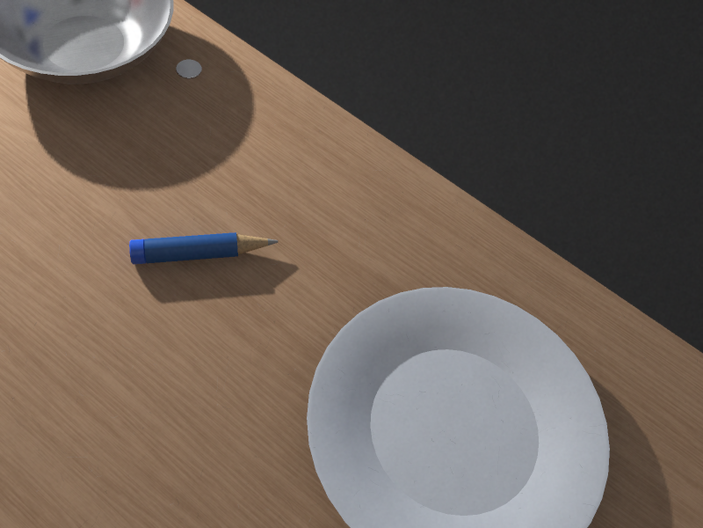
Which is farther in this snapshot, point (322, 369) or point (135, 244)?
point (135, 244)

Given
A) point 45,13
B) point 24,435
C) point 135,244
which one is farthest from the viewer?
point 45,13

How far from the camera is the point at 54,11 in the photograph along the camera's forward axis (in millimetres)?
702

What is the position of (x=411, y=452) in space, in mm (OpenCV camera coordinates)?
(41, 130, 527)

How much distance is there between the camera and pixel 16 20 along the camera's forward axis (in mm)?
678

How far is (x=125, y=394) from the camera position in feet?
1.74

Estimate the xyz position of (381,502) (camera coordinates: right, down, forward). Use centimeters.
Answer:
(2.0, 15.6, 50.1)

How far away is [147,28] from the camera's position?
0.69 meters

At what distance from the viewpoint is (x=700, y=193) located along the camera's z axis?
1853mm

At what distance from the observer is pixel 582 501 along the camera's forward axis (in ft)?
1.68

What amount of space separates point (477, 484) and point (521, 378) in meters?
0.09

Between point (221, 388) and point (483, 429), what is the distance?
0.615ft

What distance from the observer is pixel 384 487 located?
510mm

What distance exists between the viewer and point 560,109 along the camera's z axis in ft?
6.38

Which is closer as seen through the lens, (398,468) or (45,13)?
(398,468)

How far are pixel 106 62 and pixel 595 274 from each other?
1.28m

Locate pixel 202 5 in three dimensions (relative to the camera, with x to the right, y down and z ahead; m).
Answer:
(-0.388, -0.671, 1.991)

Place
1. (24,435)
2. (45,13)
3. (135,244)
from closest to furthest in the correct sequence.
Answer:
(24,435)
(135,244)
(45,13)

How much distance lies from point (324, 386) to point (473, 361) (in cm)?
11.6

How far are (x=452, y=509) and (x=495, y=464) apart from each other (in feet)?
0.15

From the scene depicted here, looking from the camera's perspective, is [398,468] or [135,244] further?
[135,244]

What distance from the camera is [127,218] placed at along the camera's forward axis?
603mm
